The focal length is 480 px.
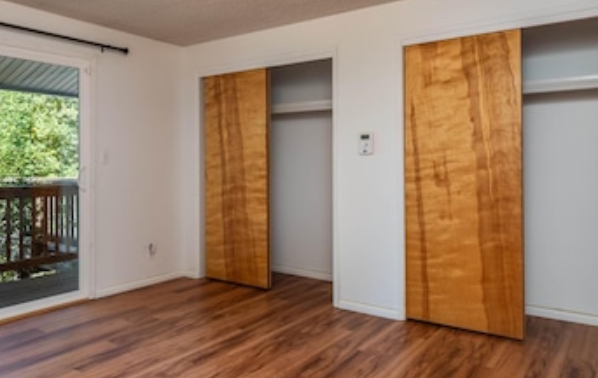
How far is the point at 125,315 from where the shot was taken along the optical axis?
363cm

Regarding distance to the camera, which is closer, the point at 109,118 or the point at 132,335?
the point at 132,335

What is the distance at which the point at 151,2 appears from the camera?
138 inches

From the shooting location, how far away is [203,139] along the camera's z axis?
4.84m

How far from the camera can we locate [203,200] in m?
4.88

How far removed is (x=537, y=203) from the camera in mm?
3764

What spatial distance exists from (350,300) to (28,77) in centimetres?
314

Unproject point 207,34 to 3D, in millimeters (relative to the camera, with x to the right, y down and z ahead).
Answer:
(-891, -1476, 4426)

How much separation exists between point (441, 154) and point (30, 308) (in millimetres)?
3358

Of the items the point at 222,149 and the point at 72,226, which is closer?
the point at 72,226

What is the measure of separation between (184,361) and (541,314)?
2.69 metres

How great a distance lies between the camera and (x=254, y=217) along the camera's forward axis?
4538 millimetres

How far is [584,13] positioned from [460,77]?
78cm

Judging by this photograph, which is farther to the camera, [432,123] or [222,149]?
[222,149]

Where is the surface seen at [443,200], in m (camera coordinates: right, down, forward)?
(1.01, 0.08, 3.49)

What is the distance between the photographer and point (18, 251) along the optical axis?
3.68 meters

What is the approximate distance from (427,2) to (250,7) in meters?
1.33

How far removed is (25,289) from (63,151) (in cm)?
117

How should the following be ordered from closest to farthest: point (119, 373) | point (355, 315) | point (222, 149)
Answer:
1. point (119, 373)
2. point (355, 315)
3. point (222, 149)

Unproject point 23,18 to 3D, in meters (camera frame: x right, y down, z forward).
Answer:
(-2.16, -1.33, 3.51)

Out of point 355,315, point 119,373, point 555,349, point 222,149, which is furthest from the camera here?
point 222,149

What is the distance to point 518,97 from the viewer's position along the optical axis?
3.21m

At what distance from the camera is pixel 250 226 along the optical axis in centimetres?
456
